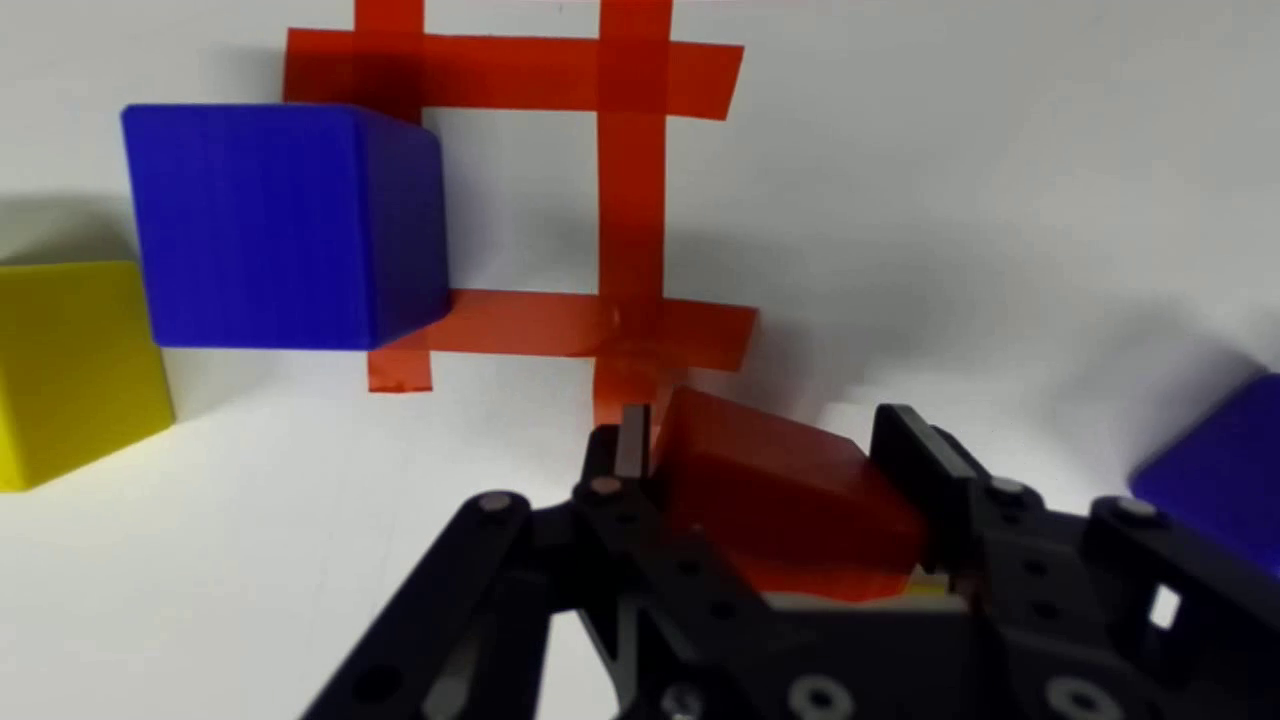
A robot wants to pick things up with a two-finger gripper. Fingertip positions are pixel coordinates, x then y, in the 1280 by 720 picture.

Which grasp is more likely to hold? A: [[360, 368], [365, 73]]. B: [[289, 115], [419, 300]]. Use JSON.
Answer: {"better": "A", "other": "too_narrow"}

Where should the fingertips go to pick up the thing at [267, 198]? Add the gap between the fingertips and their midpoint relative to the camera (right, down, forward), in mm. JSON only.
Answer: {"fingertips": [[309, 71], [339, 368]], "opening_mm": 71, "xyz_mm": [-75, -33, 168]}

